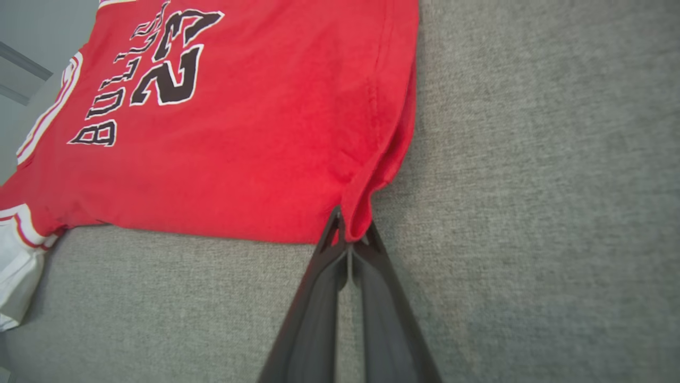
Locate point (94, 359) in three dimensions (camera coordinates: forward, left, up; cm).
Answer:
(14.3, 14.3, -9.9)

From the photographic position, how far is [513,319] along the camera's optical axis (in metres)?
0.079

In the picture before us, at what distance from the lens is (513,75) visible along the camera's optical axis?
0.099m

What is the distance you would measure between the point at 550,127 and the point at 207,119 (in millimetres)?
161

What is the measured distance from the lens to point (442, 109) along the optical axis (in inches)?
4.14

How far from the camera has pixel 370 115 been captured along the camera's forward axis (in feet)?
0.363

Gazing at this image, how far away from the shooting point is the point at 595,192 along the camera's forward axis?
0.261 feet

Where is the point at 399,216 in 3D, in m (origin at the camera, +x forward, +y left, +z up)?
(0.101, -0.023, -0.010)

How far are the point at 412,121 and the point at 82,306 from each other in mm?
227

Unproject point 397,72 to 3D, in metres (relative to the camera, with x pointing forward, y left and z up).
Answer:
(0.111, -0.024, 0.050)

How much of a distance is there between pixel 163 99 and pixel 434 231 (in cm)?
18.5

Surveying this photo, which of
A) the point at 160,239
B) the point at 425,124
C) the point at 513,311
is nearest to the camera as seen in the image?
the point at 513,311

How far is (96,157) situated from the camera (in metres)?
0.184

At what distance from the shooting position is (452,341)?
0.274ft

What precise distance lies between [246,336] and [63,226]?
0.630 ft

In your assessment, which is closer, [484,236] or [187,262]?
[484,236]

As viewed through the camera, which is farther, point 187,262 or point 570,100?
point 187,262

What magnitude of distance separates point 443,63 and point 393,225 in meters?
0.072

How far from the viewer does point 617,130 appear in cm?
8.2

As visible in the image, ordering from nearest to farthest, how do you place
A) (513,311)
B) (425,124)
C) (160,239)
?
(513,311) < (425,124) < (160,239)

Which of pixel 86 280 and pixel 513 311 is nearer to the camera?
pixel 513 311

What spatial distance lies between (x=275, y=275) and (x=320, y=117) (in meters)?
0.073

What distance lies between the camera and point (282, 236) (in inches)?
4.46
